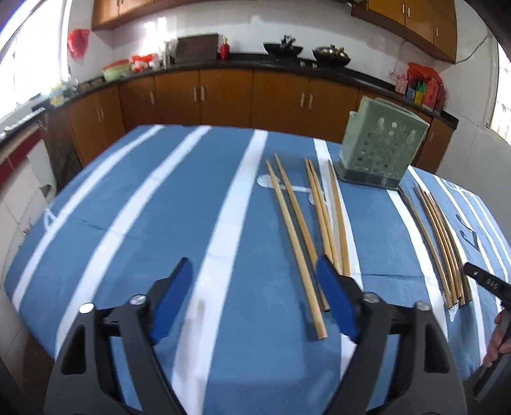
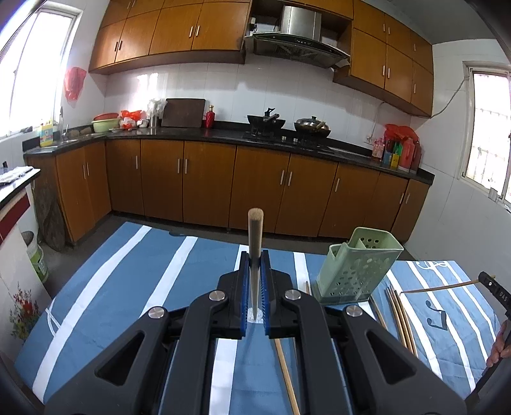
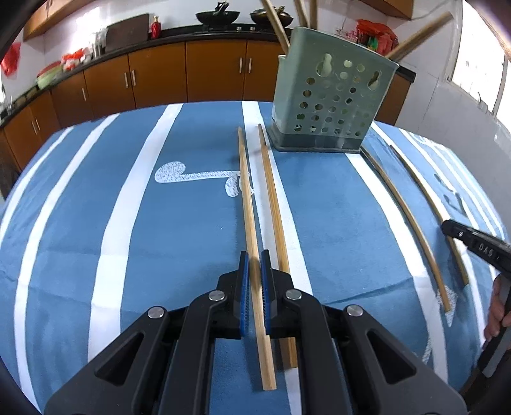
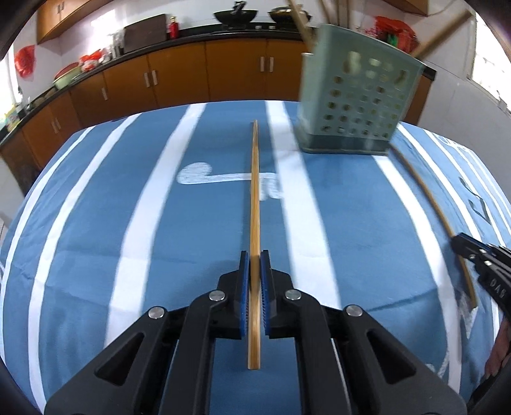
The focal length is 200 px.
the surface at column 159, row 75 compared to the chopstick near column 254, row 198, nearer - The chopstick near column 254, row 198.
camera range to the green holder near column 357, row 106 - 165 mm.
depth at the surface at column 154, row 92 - 1038 mm.
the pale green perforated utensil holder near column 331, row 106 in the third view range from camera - 183 mm.
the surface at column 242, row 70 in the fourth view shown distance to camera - 1024 mm.
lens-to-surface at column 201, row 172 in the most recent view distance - 187 mm.
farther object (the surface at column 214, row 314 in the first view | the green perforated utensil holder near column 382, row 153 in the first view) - The green perforated utensil holder near column 382, row 153 in the first view.
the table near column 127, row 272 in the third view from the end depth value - 314 mm.
